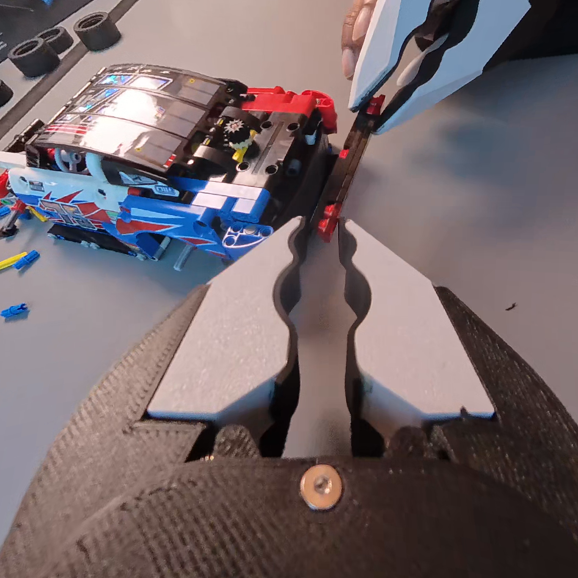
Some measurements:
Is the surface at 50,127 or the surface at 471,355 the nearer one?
the surface at 471,355
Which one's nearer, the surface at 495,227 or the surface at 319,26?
the surface at 495,227
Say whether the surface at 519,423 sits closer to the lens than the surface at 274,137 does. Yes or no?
yes
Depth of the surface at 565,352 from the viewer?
about 139 mm
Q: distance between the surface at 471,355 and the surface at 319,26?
about 360 mm
